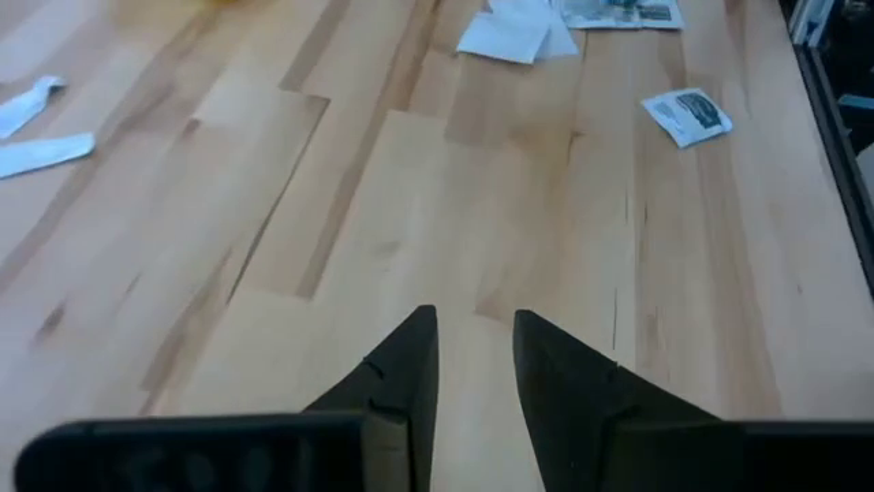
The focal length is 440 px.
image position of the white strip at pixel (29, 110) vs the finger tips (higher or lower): higher
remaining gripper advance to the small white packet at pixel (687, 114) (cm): 25
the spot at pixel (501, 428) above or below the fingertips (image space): below
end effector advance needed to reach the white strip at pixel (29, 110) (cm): 22
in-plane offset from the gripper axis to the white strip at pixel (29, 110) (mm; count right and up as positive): [-295, 43]
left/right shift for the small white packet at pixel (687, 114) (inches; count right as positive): 7
